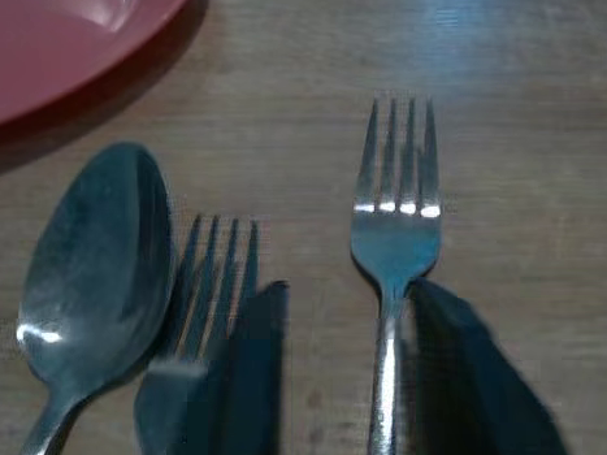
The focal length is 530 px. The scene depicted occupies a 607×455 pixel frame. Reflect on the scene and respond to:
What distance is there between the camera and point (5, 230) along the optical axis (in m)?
0.148

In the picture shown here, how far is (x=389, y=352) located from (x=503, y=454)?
0.047 meters

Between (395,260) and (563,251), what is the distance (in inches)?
1.63

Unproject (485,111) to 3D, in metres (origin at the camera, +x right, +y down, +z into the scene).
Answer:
(0.055, -0.035, 0.161)

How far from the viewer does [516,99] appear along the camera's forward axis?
163 mm

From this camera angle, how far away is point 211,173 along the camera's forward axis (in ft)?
0.509

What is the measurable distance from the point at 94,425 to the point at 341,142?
3.93 inches

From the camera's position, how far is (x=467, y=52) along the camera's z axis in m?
0.180

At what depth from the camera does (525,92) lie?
165mm

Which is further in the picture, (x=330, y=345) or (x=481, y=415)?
(x=330, y=345)

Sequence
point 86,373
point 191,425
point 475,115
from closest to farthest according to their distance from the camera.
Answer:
point 191,425 < point 86,373 < point 475,115

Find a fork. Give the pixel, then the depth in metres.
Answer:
(394, 229), 0.135 metres

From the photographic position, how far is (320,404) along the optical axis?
0.112 metres

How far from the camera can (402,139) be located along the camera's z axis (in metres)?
0.156

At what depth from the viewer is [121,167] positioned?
5.49 inches

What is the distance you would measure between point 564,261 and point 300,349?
67mm

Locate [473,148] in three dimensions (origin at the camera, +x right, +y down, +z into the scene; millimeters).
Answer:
(49, -23, 152)

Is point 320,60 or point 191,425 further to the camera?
point 320,60
